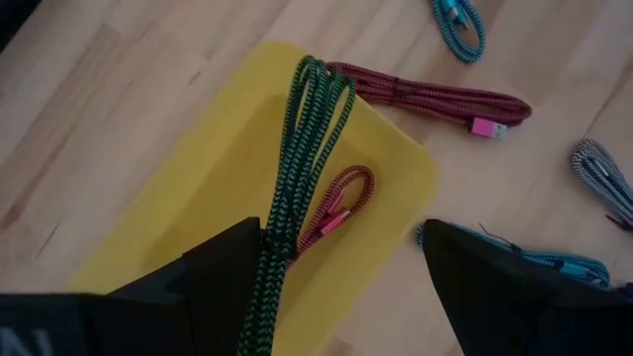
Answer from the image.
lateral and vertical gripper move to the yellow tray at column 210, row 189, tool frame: 8.8 cm left, 2.8 cm down.
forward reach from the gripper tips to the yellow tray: 11.5 cm.
